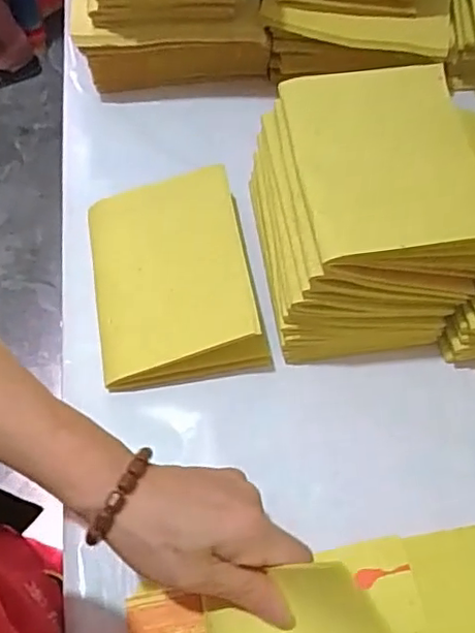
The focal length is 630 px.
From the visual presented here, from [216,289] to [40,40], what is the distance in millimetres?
1805

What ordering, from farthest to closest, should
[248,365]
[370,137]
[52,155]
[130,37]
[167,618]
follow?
[52,155], [130,37], [248,365], [370,137], [167,618]

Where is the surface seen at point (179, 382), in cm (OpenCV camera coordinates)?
(-4.1, 4.7, 44.3)

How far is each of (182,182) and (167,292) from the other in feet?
0.327

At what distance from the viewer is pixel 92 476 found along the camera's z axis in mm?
302

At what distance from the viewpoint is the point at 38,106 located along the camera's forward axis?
187.5 centimetres

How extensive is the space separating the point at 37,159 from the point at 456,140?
60.61 inches

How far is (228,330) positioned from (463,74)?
0.379 metres

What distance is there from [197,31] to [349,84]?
17.0 cm

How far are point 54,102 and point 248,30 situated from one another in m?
1.483

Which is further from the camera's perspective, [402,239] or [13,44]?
[13,44]

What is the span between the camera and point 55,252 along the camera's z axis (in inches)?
61.71

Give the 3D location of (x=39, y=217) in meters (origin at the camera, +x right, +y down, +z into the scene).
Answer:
(-0.514, -0.258, 1.640)

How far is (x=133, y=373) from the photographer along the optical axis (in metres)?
0.421

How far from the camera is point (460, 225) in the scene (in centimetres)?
35.4

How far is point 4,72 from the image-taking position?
6.130 ft

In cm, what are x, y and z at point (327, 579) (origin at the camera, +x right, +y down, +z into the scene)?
(4.3, 12.4, 29.3)

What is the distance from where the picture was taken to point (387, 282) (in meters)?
0.383

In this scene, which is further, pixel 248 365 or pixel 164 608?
pixel 248 365

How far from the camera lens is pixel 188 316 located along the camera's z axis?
428 millimetres

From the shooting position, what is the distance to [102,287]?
18.00 inches

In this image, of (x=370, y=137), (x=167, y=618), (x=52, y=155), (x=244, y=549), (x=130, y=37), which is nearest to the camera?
(x=244, y=549)

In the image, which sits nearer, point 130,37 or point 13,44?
point 130,37
